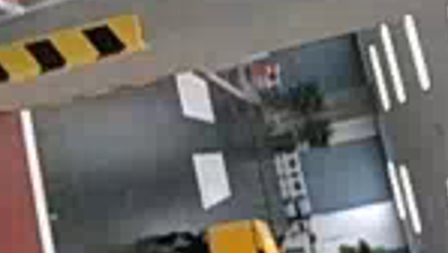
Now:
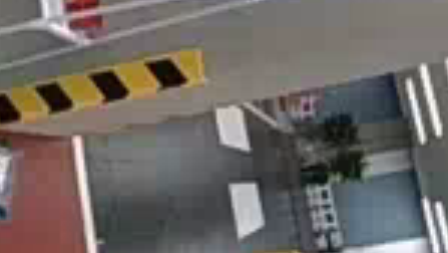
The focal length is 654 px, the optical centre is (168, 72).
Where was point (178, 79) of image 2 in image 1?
[117, 46]
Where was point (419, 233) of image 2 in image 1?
[385, 197]
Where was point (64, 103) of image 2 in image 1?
[0, 75]
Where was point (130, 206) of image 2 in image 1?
[86, 180]
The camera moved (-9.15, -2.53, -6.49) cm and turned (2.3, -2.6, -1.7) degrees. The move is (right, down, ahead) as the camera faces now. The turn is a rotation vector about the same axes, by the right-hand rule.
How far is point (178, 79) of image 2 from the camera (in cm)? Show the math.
In image 1: (117, 46)
Lens distortion: small
Corrected for the turn = (117, 46) rotated by (-2.3, 2.6, 1.7) degrees = (147, 71)
Disparity in x = 147 - 178 = -31 px
Pixels from centre = 147 - 168 = -21 px
Depth = (focal length * move right - pixels from centre * move ahead) / disparity = (654 * (-9.15) - (-21) * (-6.49)) / (-31) = (-5984.1 - 136.29) / (-31) = -6120.39 / (-31) = 197.4 cm
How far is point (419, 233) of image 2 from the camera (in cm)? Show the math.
In image 1: (385, 197)
Lens distortion: small
Corrected for the turn = (385, 197) rotated by (-2.3, 2.6, 1.7) degrees = (416, 234)
Disparity in x = 416 - 419 = -3 px, too small to triangulate
Estimated depth: about 1355.0 cm
